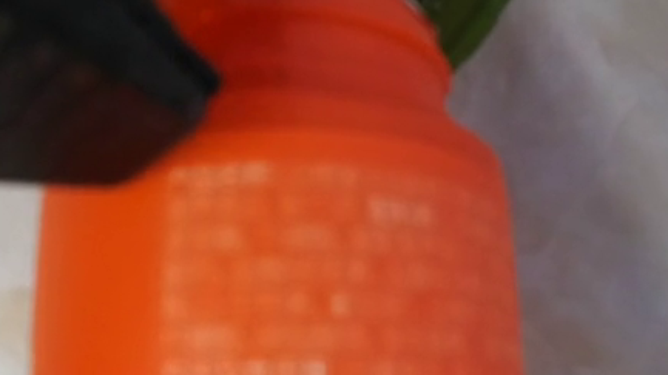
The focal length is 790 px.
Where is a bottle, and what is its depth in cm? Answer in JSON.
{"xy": [278, 340], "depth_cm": 5.8}
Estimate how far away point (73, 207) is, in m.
0.071
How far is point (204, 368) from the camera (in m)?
0.058
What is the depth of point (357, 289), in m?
0.061
